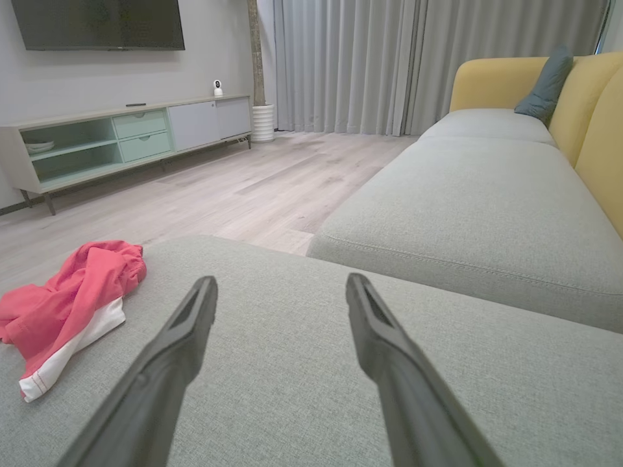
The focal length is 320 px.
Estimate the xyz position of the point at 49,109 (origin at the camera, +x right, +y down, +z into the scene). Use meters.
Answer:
(-1.649, -0.790, 1.880)

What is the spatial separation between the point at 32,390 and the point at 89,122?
229.0cm

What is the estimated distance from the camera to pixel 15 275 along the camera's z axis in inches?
45.27

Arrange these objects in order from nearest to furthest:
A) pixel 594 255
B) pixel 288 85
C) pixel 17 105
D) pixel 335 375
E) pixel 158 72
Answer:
pixel 335 375 < pixel 594 255 < pixel 17 105 < pixel 158 72 < pixel 288 85

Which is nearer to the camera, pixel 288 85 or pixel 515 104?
pixel 515 104

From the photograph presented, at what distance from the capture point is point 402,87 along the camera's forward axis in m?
3.46

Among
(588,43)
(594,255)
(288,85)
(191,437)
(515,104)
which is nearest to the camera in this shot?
(191,437)

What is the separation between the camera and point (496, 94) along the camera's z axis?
240.1 cm

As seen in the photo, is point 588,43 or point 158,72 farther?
point 588,43

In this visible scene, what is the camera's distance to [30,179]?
64.47 inches

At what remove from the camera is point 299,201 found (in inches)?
72.19

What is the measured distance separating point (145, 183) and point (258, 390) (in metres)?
2.38

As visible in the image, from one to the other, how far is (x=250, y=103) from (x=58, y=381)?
3237 millimetres

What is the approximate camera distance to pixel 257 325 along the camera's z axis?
1.130 feet

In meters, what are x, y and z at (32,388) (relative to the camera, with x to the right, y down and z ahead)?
(-0.255, 0.142, 0.251)

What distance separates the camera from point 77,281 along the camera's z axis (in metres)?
0.40

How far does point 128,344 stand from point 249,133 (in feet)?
10.40

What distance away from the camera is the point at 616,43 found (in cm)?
220.8

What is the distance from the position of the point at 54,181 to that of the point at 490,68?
293.4cm

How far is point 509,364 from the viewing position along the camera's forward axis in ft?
0.98

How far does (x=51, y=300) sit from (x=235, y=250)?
0.28 meters

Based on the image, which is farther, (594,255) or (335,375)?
(594,255)

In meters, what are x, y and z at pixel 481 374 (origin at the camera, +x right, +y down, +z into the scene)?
(0.149, 0.124, 0.286)
